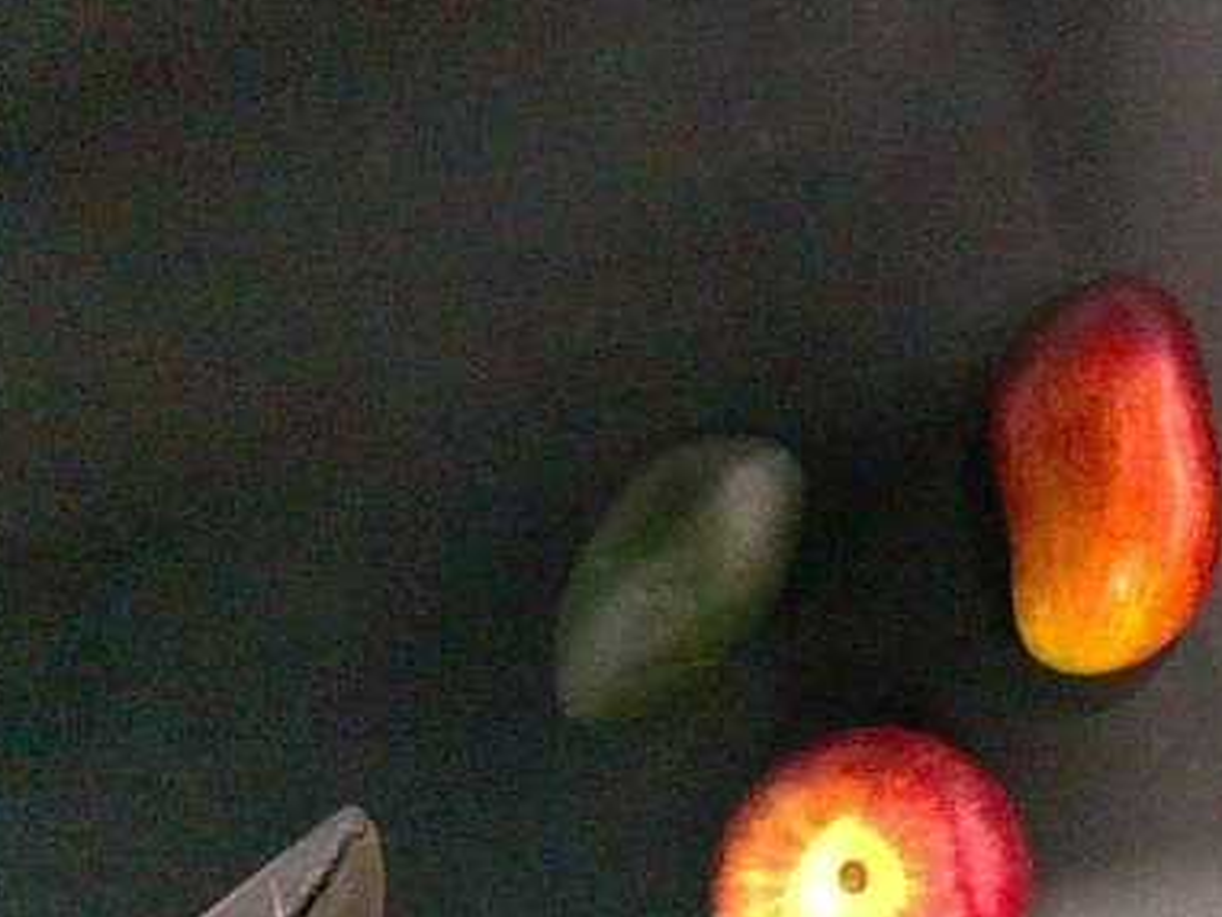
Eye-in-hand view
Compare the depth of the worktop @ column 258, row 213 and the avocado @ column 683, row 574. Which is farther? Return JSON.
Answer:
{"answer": "worktop"}
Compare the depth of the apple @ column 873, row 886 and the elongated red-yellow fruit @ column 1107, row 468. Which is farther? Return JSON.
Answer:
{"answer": "elongated red-yellow fruit"}
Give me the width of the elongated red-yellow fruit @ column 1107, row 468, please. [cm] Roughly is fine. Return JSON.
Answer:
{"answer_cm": 6}
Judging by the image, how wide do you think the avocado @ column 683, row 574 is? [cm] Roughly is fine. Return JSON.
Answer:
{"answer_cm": 5}
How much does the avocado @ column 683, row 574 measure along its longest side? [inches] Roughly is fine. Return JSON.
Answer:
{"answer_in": 4}
